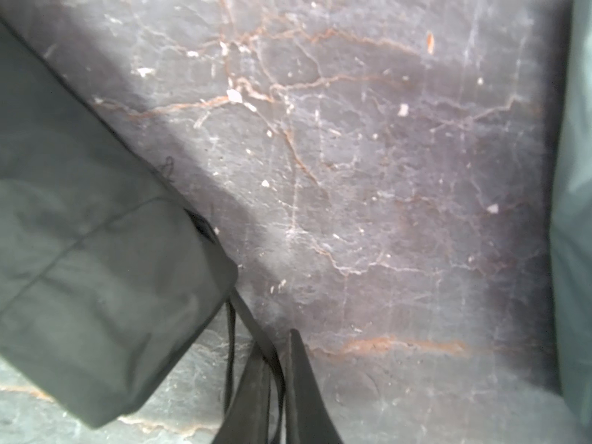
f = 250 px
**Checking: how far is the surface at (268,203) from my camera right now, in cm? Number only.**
9.5

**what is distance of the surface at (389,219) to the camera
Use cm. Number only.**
10.3

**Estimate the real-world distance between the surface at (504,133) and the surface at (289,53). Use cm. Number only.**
9.2

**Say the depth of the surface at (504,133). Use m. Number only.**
0.107

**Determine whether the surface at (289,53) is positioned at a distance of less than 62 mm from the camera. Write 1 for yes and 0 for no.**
0

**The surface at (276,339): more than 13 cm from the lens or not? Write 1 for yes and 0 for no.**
0

